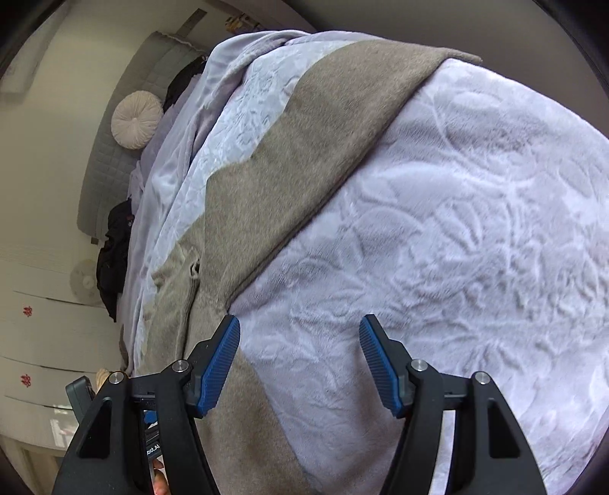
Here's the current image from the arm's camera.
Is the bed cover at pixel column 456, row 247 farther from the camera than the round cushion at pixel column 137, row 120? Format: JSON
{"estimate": false}

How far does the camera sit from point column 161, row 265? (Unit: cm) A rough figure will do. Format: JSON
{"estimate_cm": 38}

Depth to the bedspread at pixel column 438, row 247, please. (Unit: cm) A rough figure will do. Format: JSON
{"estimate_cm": 10}

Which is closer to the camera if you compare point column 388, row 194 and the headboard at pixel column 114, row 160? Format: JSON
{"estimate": "point column 388, row 194"}

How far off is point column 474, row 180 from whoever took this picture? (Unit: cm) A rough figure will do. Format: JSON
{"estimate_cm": 9}

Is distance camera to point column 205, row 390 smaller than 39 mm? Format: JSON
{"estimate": false}

